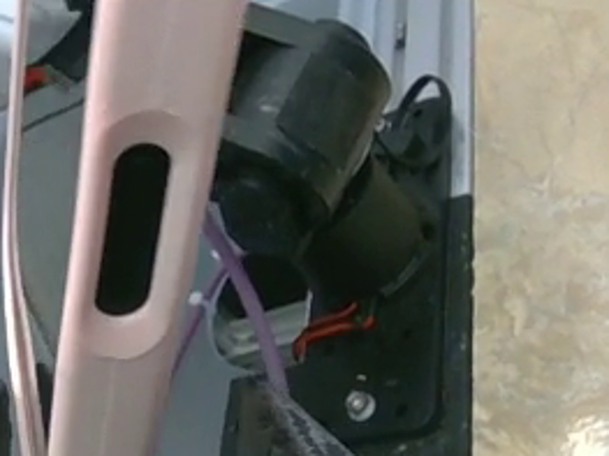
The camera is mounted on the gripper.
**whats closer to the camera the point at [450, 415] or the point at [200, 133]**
point at [200, 133]

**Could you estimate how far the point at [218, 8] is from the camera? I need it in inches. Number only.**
3.1

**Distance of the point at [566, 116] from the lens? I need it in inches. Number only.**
20.5

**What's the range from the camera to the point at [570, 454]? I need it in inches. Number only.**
16.2

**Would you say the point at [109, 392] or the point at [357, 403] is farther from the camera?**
point at [357, 403]

